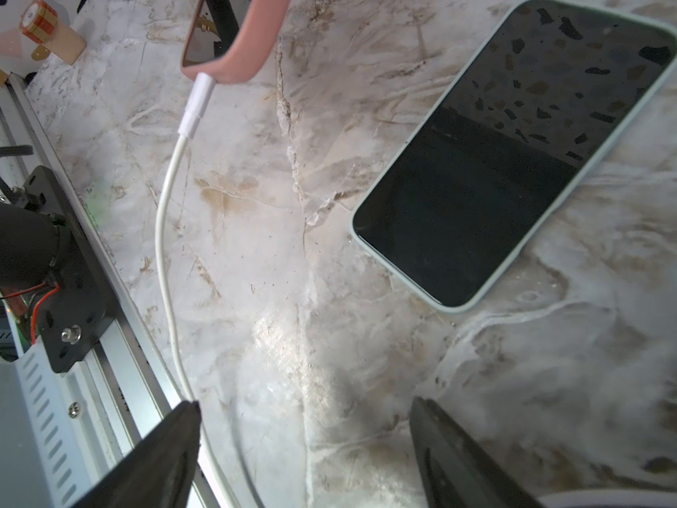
Q: How far into the scene is point (x=300, y=491), counting from the camera? Roughly is fine.
A: about 15 cm
Q: How far back from the lens is point (x=64, y=162)? Roughly is fine.
A: about 26 cm
Q: How far do you reckon point (x=549, y=290) is from point (x=412, y=258)? Roughly is fine.
A: about 6 cm
Q: Which is closest to the camera between point (x=549, y=290) and point (x=108, y=68)?
A: point (x=549, y=290)
